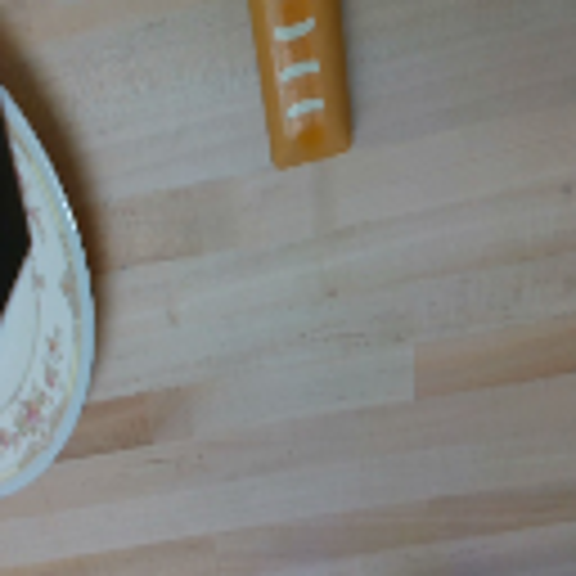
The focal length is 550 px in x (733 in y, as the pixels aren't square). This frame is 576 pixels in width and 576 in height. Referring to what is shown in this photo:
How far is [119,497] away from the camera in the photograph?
0.340 meters

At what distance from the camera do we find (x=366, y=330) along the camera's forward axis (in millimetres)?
300

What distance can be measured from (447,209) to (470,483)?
5.21 inches

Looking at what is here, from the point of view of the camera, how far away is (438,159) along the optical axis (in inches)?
10.59

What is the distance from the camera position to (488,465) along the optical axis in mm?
329

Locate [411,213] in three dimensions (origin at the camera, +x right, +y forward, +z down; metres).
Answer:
(0.061, 0.278, -0.027)

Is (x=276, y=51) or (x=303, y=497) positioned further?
(x=303, y=497)

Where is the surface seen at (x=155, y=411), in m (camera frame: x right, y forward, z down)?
(-0.076, 0.319, 0.054)

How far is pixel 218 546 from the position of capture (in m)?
0.353

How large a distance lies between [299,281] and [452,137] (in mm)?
92

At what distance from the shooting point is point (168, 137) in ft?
0.877

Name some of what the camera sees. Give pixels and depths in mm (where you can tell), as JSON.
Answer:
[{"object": "large patterned plate", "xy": [51, 362]}, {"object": "orange bar", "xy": [303, 78], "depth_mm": 241}]

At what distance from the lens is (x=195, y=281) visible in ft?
0.959

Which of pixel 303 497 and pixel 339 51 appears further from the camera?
pixel 303 497

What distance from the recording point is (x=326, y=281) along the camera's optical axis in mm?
291

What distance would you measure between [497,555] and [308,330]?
17.1cm

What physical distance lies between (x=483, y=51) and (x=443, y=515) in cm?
20.4
